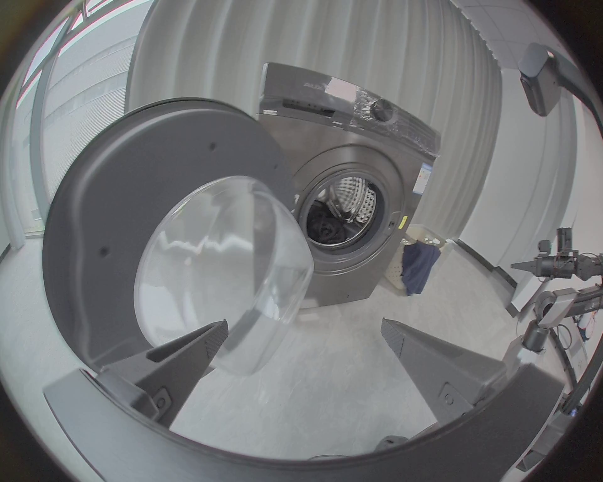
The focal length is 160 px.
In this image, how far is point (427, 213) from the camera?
4.389 ft

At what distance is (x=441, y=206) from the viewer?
1383mm

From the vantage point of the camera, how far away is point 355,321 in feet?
2.337

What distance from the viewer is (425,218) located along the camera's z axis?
1.368m

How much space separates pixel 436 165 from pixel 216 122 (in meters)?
1.756

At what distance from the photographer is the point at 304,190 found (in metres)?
0.424

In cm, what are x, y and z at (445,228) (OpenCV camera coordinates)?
(185.0, -15.2, 165.5)

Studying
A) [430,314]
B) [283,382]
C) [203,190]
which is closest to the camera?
[203,190]

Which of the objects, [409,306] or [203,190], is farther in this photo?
[409,306]

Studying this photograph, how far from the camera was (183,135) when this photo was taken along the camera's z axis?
0.099 m

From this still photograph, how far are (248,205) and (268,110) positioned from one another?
0.797 ft

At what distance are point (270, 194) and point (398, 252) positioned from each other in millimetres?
906

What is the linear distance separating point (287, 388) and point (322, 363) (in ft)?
0.527

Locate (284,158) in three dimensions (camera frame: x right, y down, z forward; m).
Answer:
(-0.029, -0.143, 0.264)

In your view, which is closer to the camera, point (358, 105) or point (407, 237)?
point (358, 105)

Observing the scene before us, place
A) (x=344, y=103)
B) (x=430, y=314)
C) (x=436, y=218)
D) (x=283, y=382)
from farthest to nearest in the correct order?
1. (x=436, y=218)
2. (x=430, y=314)
3. (x=283, y=382)
4. (x=344, y=103)

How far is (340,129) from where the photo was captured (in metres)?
0.339

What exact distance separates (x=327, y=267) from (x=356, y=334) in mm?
361

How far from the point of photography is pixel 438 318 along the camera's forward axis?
29.45 inches

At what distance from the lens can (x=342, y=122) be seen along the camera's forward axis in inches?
12.93

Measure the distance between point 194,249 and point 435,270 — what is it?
167.9 cm

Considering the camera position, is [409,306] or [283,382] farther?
[409,306]

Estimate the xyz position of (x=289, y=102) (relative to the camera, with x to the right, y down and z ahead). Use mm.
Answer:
(-26, -295, 284)
